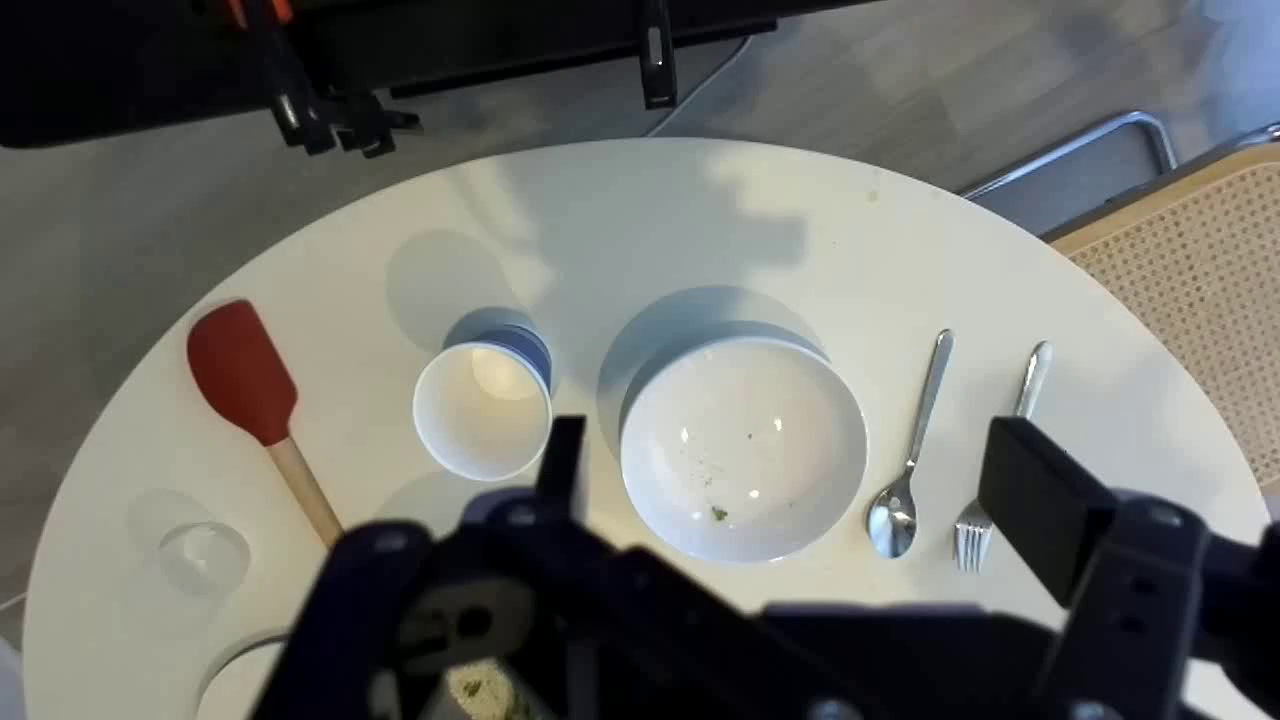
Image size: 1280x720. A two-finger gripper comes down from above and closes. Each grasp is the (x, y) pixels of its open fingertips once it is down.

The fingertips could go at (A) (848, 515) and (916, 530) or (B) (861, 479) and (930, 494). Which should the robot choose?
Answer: A

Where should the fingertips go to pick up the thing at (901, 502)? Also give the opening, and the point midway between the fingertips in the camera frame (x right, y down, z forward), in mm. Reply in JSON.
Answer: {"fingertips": [[851, 520], [925, 506]], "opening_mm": 60, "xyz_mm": [198, 124, 598]}

